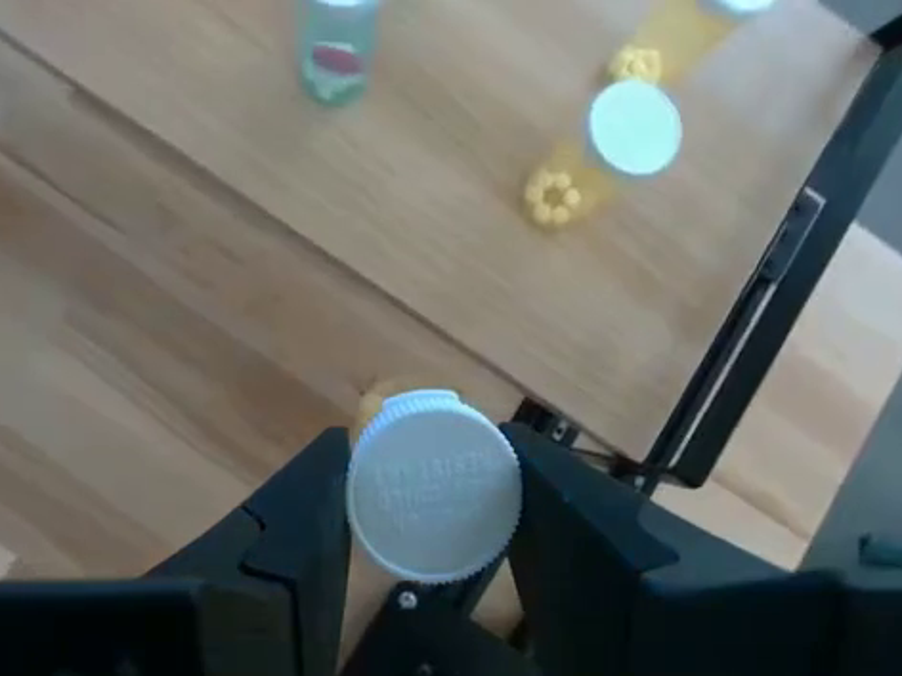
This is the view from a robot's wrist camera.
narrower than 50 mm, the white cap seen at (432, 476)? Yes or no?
Yes.

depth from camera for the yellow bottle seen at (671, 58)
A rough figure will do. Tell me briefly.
215 mm or so.

